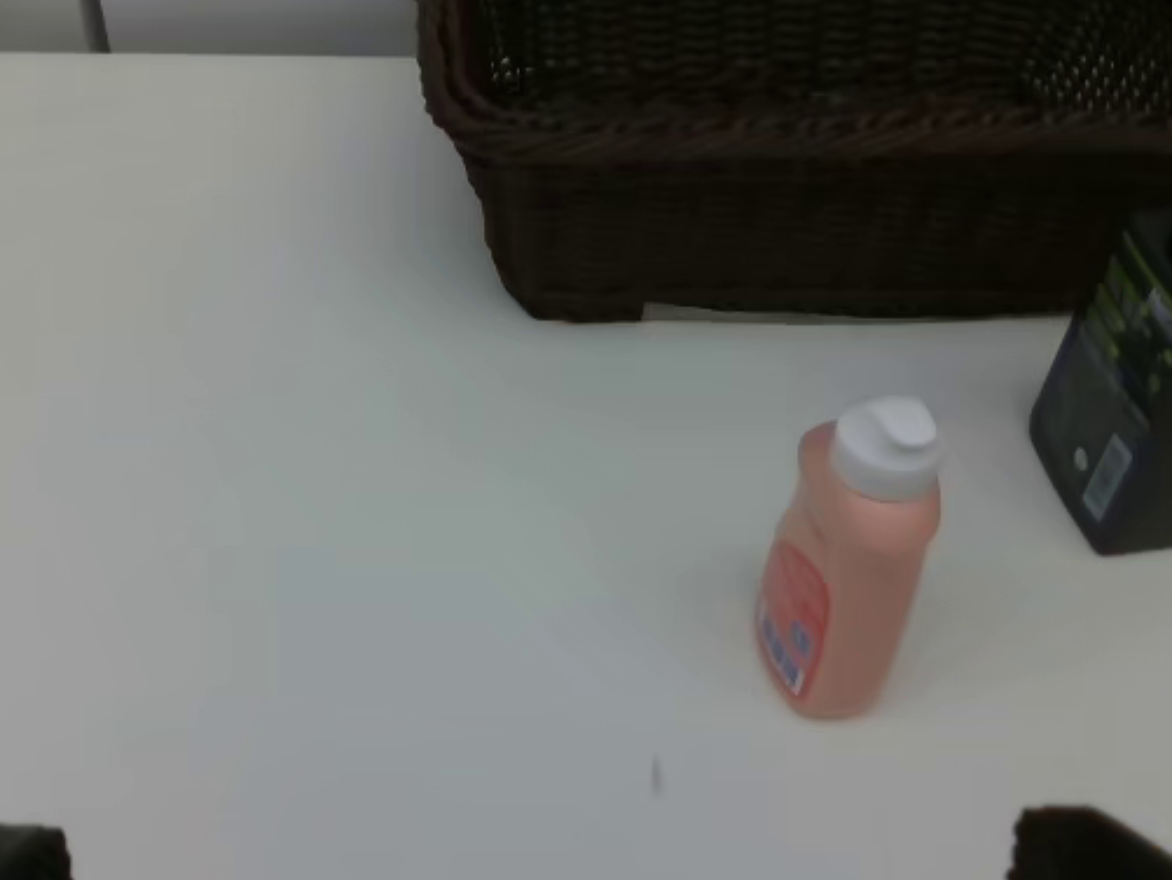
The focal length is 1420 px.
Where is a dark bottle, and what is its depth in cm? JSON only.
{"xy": [1133, 415], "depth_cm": 45.1}
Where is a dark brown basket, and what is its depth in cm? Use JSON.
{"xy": [885, 132], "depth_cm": 46.7}
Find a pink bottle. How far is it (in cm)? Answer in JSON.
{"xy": [857, 525], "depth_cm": 37.9}
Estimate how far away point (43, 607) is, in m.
0.47
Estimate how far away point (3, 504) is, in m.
0.49
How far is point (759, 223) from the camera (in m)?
0.52
